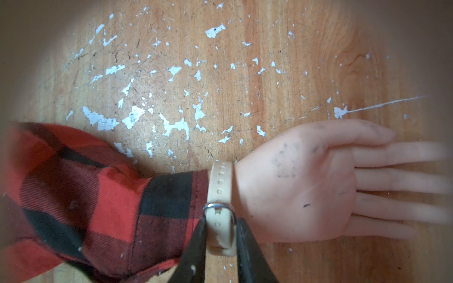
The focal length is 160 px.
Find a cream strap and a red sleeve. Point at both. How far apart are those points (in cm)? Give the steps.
Cream strap: pixel (219, 210), depth ≈ 8.7 cm
Red sleeve: pixel (102, 220), depth ≈ 9.3 cm
Difference across the image ≈ 6.9 cm
Depth difference = 9.3 - 8.7 = 0.6 cm
Total distance = √(difference across the image² + depth difference²) = √(6.9² + 0.6²) = 6.9 cm
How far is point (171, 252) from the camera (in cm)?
9.4
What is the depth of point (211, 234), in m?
0.09
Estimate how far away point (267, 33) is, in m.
0.16
